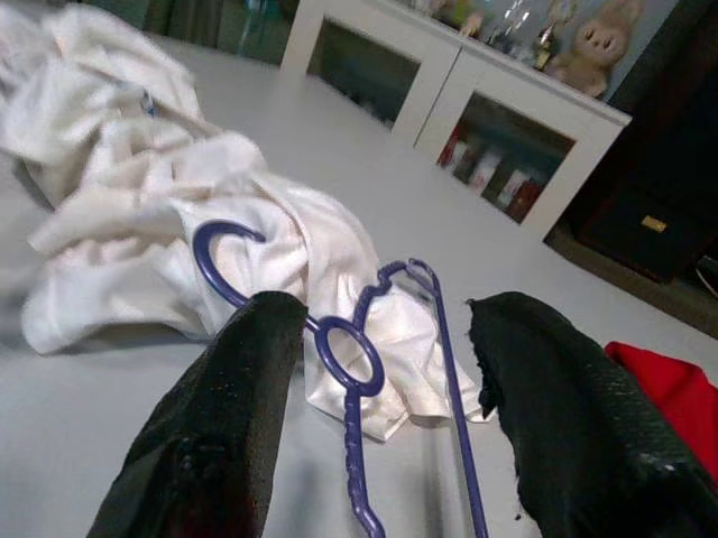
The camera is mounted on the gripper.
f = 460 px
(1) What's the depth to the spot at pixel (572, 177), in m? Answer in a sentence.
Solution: The depth is 1.048 m.
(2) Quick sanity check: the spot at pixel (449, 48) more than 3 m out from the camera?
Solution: nope
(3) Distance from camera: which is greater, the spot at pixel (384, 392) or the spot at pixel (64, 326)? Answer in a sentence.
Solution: The spot at pixel (384, 392), it's more distant.
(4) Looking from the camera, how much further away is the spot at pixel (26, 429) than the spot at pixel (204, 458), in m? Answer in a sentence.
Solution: The spot at pixel (26, 429) sits 0.117 m further back.
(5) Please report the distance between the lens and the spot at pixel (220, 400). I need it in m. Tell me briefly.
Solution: Looks like 0.065 m.
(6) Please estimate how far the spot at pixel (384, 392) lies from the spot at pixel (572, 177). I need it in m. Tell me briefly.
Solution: Around 0.971 m.
